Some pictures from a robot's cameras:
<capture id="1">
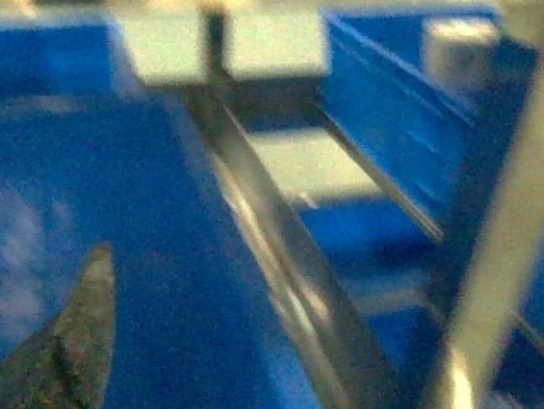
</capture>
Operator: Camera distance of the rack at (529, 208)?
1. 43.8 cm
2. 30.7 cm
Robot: 2. 30.7 cm
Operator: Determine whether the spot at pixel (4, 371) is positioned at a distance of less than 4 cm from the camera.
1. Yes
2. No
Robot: 2. No
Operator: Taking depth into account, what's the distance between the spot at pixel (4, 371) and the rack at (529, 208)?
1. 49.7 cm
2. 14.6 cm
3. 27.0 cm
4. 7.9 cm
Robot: 3. 27.0 cm
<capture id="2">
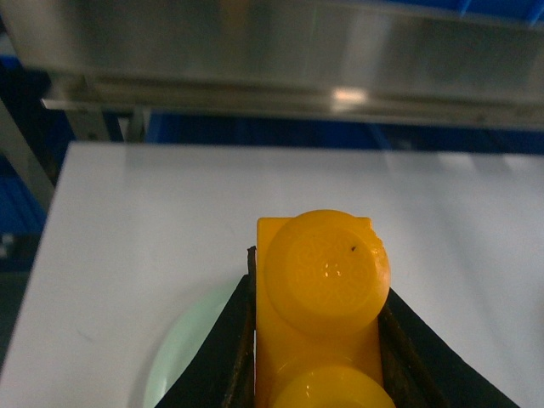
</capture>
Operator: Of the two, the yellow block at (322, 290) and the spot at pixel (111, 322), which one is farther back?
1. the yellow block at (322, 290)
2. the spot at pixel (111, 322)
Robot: 2. the spot at pixel (111, 322)
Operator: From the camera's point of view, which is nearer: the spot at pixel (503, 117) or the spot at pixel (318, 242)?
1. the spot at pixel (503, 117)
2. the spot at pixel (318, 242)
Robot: 2. the spot at pixel (318, 242)
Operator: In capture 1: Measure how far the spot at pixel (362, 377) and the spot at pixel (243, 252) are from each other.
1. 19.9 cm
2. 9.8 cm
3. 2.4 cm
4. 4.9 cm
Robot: 1. 19.9 cm
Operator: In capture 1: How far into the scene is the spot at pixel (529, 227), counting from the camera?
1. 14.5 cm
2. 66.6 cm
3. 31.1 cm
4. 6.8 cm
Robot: 3. 31.1 cm
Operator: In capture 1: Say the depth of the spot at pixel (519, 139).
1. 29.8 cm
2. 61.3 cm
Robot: 1. 29.8 cm
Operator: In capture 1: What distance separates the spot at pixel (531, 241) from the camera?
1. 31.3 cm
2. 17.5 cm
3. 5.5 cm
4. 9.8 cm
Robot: 1. 31.3 cm
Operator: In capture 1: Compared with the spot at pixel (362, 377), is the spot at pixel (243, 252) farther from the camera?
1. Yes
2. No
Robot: 2. No
